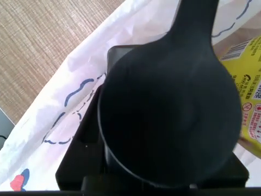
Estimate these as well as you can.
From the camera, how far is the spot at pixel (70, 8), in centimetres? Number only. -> 18.6
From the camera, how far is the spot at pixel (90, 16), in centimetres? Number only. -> 19.0
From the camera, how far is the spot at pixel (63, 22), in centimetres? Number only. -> 18.5
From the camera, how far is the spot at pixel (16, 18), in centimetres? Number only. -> 17.6
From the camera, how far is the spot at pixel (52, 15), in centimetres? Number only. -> 18.3
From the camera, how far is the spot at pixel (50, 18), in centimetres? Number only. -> 18.2
